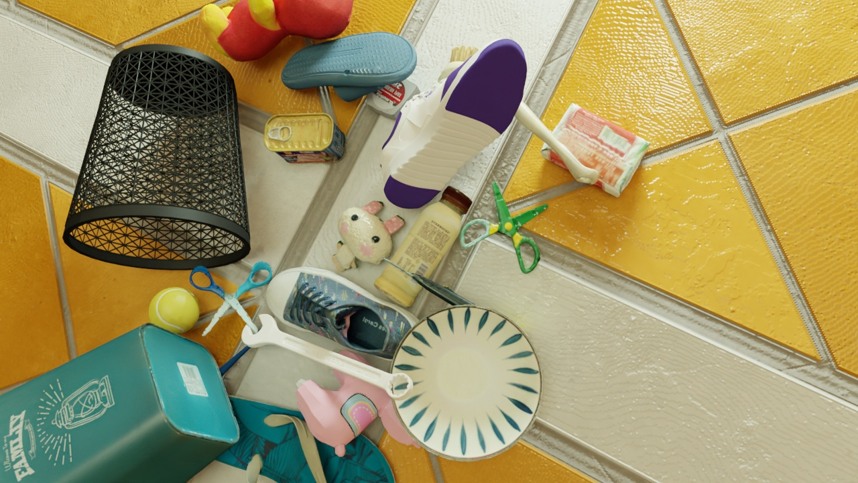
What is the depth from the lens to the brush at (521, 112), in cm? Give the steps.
Edge pixels: (446, 64), (598, 177)
Real span parallel to the image plane: about 24.0 cm
Span in pixels = sqrt((598 - 446)^2 + (177 - 64)^2) = 189 px
Focal length: about 620 px
Distance = focal length * real span / span in pixels = 620 * 24.0 / 189 = 78.7 cm
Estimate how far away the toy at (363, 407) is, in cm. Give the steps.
Edge pixels: (297, 382), (418, 446)
Real span parallel to the image plane: about 16.7 cm
Span in pixels = sqrt((418 - 297)^2 + (446 - 382)^2) = 137 px
Distance = focal length * real span / span in pixels = 620 * 16.7 / 137 = 75.6 cm
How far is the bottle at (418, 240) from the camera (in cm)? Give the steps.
Edge pixels: (461, 192), (389, 299)
Real span parallel to the image plane: about 16.5 cm
Span in pixels = sqrt((461 - 389)^2 + (299 - 192)^2) = 129 px
Distance = focal length * real span / span in pixels = 620 * 16.5 / 129 = 79.3 cm
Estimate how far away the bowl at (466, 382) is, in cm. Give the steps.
Edge pixels: (466, 305), (466, 460)
Real span parallel to the image plane: about 18.5 cm
Span in pixels = 460 - 305 = 155 px
Distance = focal length * real span / span in pixels = 620 * 18.5 / 155 = 74.0 cm
